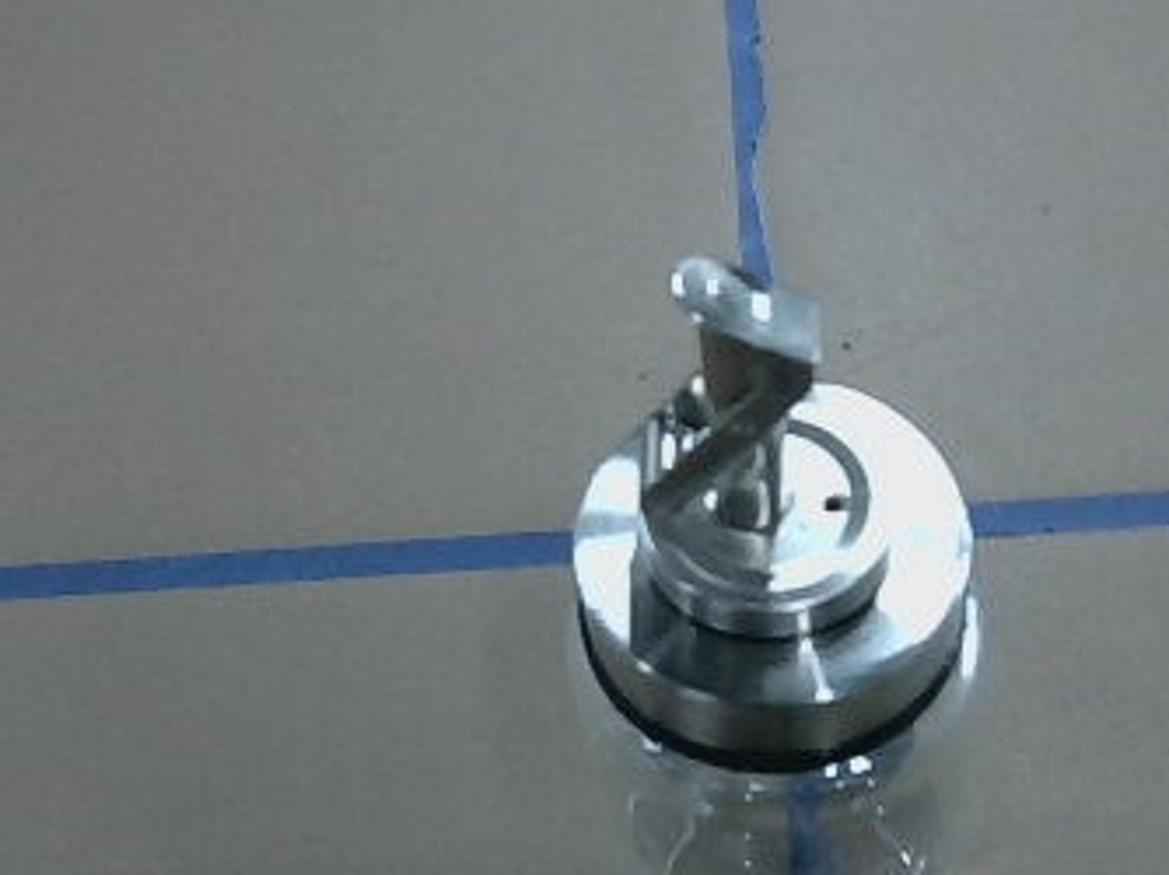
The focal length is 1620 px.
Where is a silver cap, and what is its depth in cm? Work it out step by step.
Location: (775, 537)
Opposite edges: (695, 754), (848, 389)
Size in pixels = √((848 - 695)² + (754 - 389)²) = 396 px
Real size ≈ 5.2 cm
Distance = focal length × real size / size in pixels = 1620 × 5.2 / 396 = 21.3 cm
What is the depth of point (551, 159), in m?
0.472
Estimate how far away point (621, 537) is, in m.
0.211
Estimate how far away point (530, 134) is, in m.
0.477
